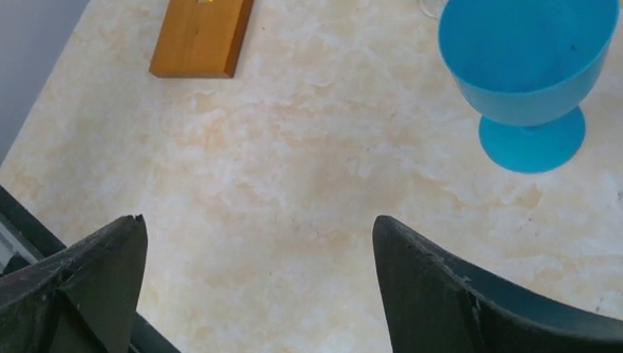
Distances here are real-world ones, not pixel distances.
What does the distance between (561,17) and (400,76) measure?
171mm

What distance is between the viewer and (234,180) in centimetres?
48.7

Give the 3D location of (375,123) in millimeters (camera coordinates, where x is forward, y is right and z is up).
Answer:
(440, 59, 50)

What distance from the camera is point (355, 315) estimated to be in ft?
1.32

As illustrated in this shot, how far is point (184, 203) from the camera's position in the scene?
1.661 ft

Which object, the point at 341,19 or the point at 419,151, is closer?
the point at 419,151

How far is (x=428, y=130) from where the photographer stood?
16.44 inches

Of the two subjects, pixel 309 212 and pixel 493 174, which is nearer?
pixel 493 174

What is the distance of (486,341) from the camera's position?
77mm

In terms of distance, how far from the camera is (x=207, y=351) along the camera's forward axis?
44.8cm

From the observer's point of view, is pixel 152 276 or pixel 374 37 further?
pixel 152 276

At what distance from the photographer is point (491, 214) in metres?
0.38

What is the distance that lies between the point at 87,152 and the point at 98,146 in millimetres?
21

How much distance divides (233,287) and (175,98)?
0.25 m

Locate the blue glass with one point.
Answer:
(526, 43)

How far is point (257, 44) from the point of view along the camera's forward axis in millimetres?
522

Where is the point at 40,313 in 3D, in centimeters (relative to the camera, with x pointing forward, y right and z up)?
(7.6, -4.7, -2.4)

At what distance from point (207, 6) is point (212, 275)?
0.32m
